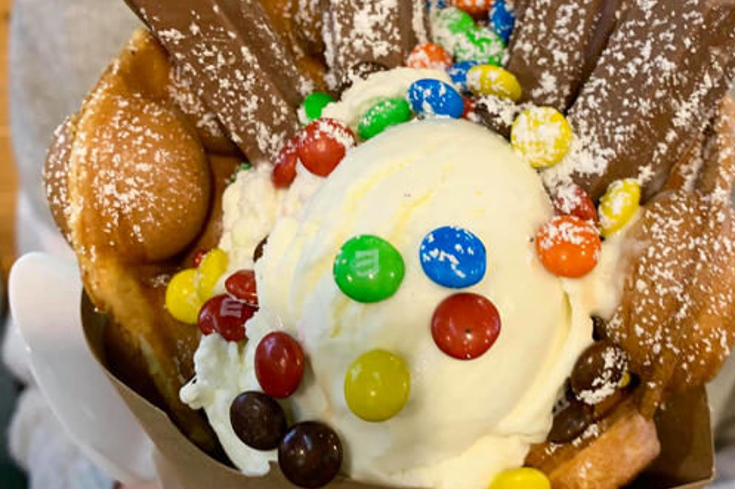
> How far is the vanilla ice cream scoop located at column 405, row 319 from me, looking through this camera? No need to be exact.
about 10 inches
> Along the viewing direction, how far away is the bubble waffle located at column 473, row 86? No need to be exact.
about 11 inches
> Depth to the green m&m candy located at column 368, row 269, please. No need to be exact.
about 10 inches
> please estimate depth for the chocolate bar segment located at column 204, row 22
No need to be exact.
about 11 inches
